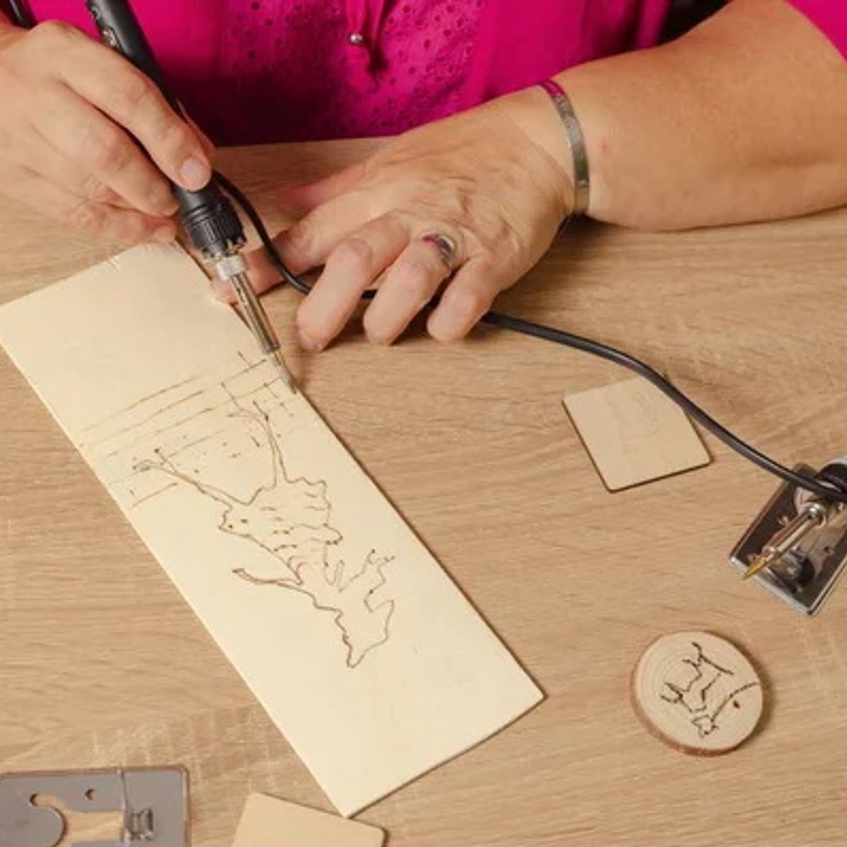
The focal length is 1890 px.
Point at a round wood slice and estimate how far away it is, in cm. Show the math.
Position in the image: (696, 692)
Edge pixels: (641, 660), (754, 726)
Size in pixels = √((754 - 641)² + (726 - 660)²) = 131 px
Real size ≈ 5.9 cm
Distance from the camera = focal length · real size / size in pixels = 1890 · 5.9 / 131 = 85.1 cm
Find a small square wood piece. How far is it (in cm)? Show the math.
Position in the image: (635, 433)
Edge pixels: (565, 401), (707, 462)
Size in pixels = √((707 - 565)² + (462 - 401)²) = 155 px
Real size ≈ 7.7 cm
Distance from the camera = focal length · real size / size in pixels = 1890 · 7.7 / 155 = 93.9 cm
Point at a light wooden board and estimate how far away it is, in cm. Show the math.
Position in the image: (264, 524)
Edge pixels: (64, 281), (452, 754)
Size in pixels = √((452 - 64)² + (754 - 281)²) = 612 px
Real size ≈ 28.7 cm
Distance from the camera = focal length · real size / size in pixels = 1890 · 28.7 / 612 = 88.6 cm
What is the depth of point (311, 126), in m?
1.130
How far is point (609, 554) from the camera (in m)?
0.905
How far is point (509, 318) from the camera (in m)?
0.976
